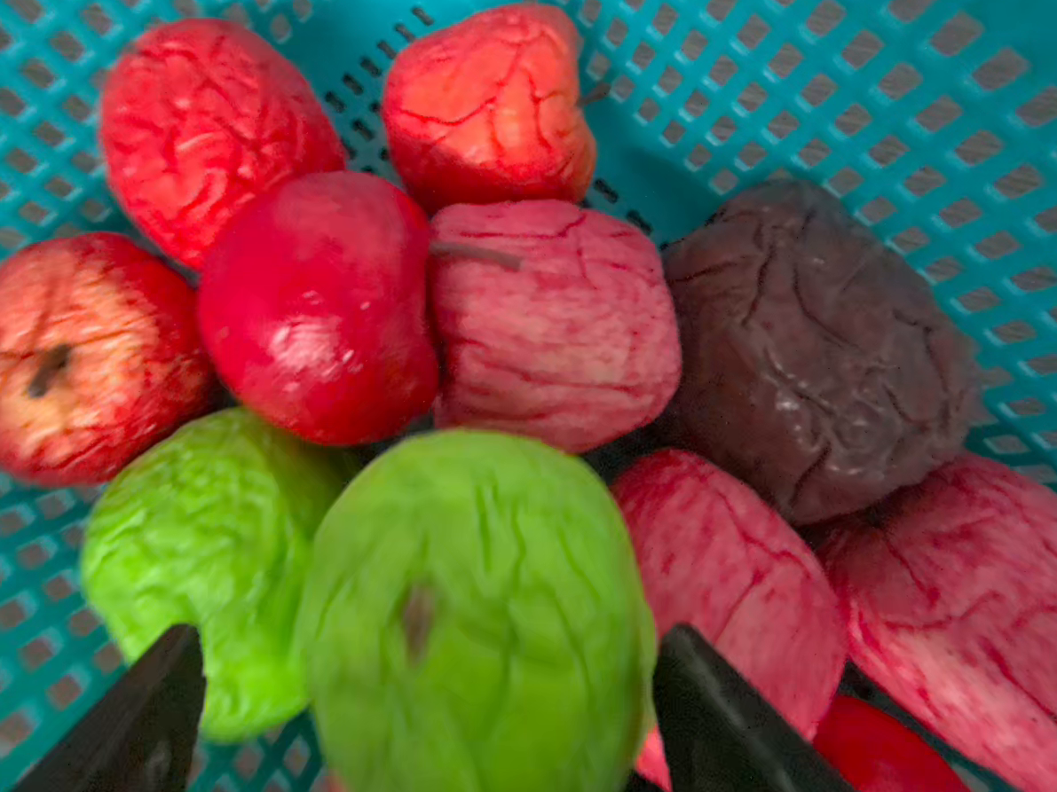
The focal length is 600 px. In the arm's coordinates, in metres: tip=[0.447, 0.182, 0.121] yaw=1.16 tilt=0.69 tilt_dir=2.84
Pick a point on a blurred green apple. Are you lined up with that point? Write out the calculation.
Blurred green apple: pixel (476, 632)
Spot straight below the gripper: (448, 651)
Error right in the picture ≈ 0.006 m
Error up in the picture ≈ 0.007 m
Picture right, in the arm's axes = (cos(yaw), sin(yaw)) = (cos(1.16), sin(1.16)) = (0.399, 0.917)
Picture up, in the arm's axes = (-sin(yaw), cos(yaw)) = (-0.917, 0.399)
Move = error right · picture right + error up · picture up = 0.006 · (0.399, 0.917) + 0.007 · (-0.917, 0.399) = (-0.004, 0.008) m
Goal = tip + move = (0.447, 0.182) + (-0.004, 0.008) = (0.443, 0.190) m
Distance to move = √((-0.004)² + 0.008²) = 0.009 m
Lined up (within 0.02 m)? 0.009 < 0.02, so yes
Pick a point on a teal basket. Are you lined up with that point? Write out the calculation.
Teal basket: pixel (1001, 53)
Spot straight below the gripper: (448, 651)
Error right in the picture ≈ 0.106 m
Error up in the picture ≈ 0.100 m
Picture right, in the arm's axes = (cos(yaw), sin(yaw)) = (cos(1.16), sin(1.16)) = (0.399, 0.917)
Picture up, in the arm's axes = (-sin(yaw), cos(yaw)) = (-0.917, 0.399)
Move = error right · picture right + error up · picture up = 0.106 · (0.399, 0.917) + 0.100 · (-0.917, 0.399) = (-0.049, 0.137) m
Goal = tip + move = (0.447, 0.182) + (-0.049, 0.137) = (0.398, 0.319) m
Distance to move = √((-0.049)² + 0.137²) = 0.145 m
Lined up (within 0.02 m)? 0.145 ≥ 0.02, so no
